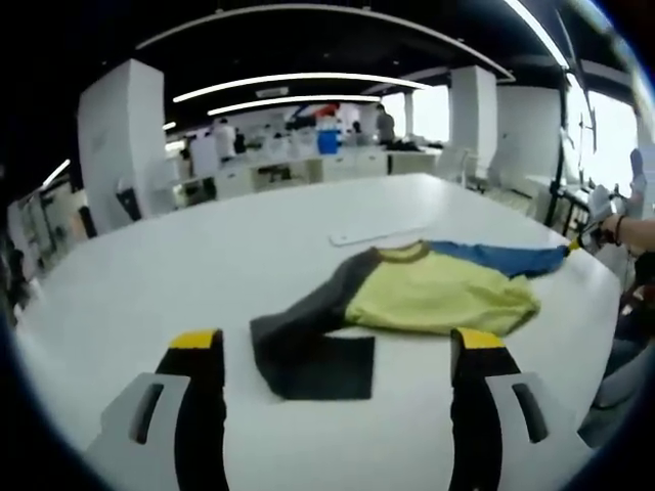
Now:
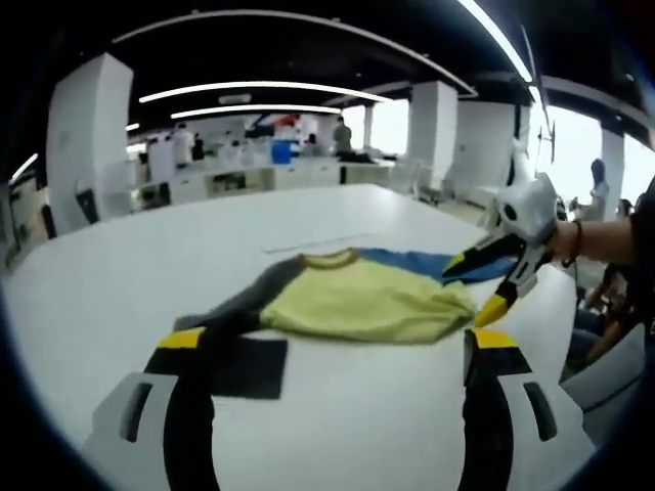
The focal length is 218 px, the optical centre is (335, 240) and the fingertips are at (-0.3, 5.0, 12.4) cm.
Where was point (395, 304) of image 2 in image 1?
[470, 298]
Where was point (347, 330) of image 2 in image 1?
[433, 325]
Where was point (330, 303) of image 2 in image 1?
[412, 298]
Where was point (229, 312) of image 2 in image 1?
[312, 310]
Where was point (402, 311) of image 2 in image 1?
[478, 305]
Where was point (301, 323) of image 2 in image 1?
[387, 320]
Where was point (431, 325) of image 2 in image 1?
[504, 319]
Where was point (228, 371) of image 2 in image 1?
[317, 372]
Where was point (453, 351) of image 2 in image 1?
[522, 344]
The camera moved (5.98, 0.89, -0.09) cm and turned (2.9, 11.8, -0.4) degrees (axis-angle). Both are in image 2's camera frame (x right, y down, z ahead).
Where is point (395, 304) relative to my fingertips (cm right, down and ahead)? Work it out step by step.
Match in image 1: (470, 298)
Lens distortion: too large to triangulate
Estimated depth ≈ 32.3 cm
Right of the camera ≈ 9.5 cm
Down from the camera ≈ 10.1 cm
Offset = (right, down, depth) − fingertips = (9.5, 10.1, 32.3) − (-0.3, 5.0, 12.4) = (9.8, 5.1, 19.9) cm
Is that point where the fingertips would close? no
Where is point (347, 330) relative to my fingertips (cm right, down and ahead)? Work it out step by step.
Match in image 1: (433, 325)
Lens distortion: too large to triangulate
Estimated depth ≈ 26.8 cm
Right of the camera ≈ 1.6 cm
Down from the camera ≈ 11.9 cm
Offset = (right, down, depth) − fingertips = (1.6, 11.9, 26.8) − (-0.3, 5.0, 12.4) = (1.9, 6.9, 14.4) cm
Is that point where the fingertips would close? no
